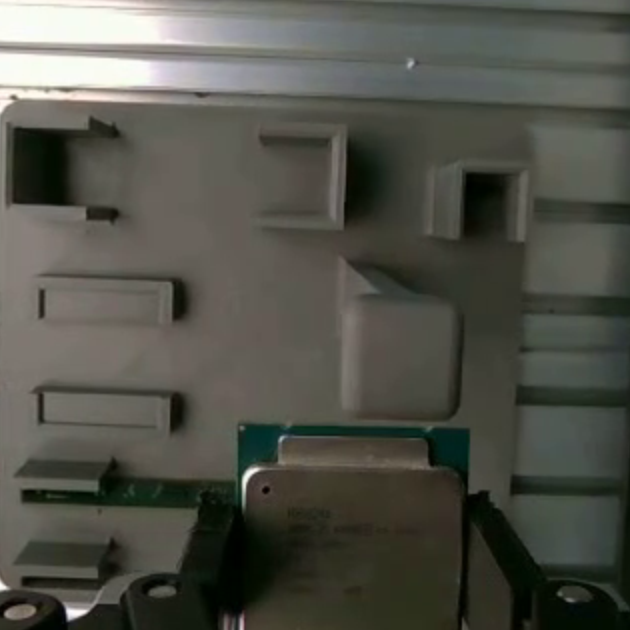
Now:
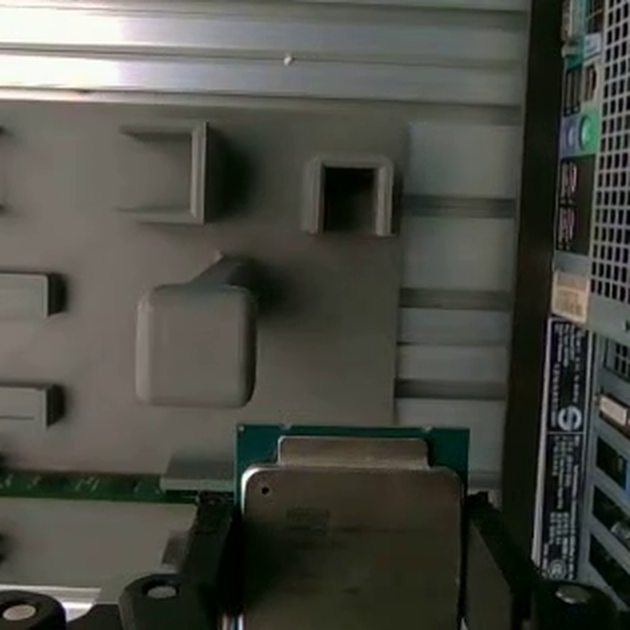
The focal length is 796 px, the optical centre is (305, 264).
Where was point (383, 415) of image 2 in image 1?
[503, 422]
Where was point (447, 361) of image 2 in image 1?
[567, 367]
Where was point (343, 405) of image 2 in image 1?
[464, 411]
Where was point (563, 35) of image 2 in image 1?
out of view
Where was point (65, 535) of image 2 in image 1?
[181, 543]
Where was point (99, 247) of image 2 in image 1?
[220, 252]
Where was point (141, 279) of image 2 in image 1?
[262, 285]
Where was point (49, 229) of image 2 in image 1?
[169, 234]
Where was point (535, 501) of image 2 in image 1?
out of view
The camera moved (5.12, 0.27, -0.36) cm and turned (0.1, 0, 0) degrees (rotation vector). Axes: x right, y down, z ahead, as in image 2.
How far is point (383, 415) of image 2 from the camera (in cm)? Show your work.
Same point in image 1: (503, 422)
Lens distortion: small
With the camera's turn undone = (503, 422) rotated by (-0.1, 0, 0) degrees = (503, 423)
Parallax in x = 503 - 383 = 120 px
Pixels from centre = 503 - 305 = 198 px
Depth = (focal length × move right - pixels from centre × move ahead) / parallax = (796 × 5.12 - 198 × (-0.36)) / 120 = (4075.52 - (-71.28)) / 120 = 4146.8 / 120 = 34.6 cm
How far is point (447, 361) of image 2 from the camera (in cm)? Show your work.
Same point in image 1: (567, 367)
Lens distortion: small
With the camera's turn undone = (567, 367) rotated by (-0.1, 0, 0) degrees = (567, 368)
Parallax in x = 567 - 447 = 120 px
Pixels from centre = 567 - 305 = 262 px
Depth = (focal length × move right - pixels from centre × move ahead) / parallax = (796 × 5.12 - 262 × (-0.36)) / 120 = (4075.52 - (-94.32)) / 120 = 4169.84 / 120 = 34.7 cm
